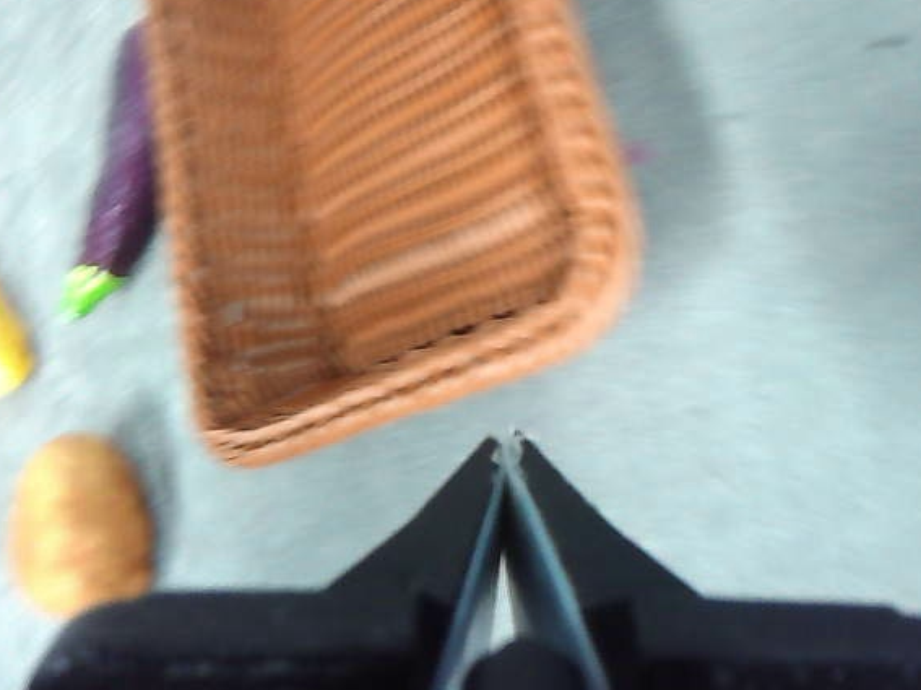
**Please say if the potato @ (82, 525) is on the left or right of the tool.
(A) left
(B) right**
(A) left

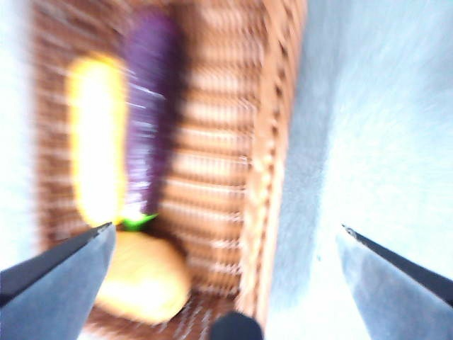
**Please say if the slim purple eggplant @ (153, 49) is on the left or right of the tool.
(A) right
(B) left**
(B) left

